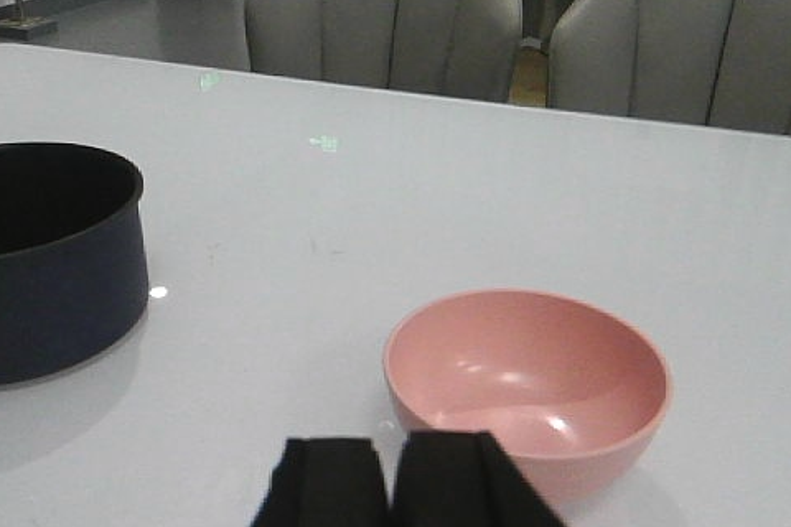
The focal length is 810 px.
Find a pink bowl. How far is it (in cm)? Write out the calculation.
Location: (542, 371)
Edge pixels: (405, 318), (646, 444)
Size in the image = √((646 - 405)² + (444 - 318)²) = 272 px
True size ≈ 13.4 cm
Distance = focal length × true size / size in the image = 810 × 13.4 / 272 = 39.9 cm
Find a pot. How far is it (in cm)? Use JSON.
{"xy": [37, 284], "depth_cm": 43.5}
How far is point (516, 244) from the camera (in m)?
0.621
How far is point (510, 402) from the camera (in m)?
0.436
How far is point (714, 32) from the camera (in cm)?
122.4
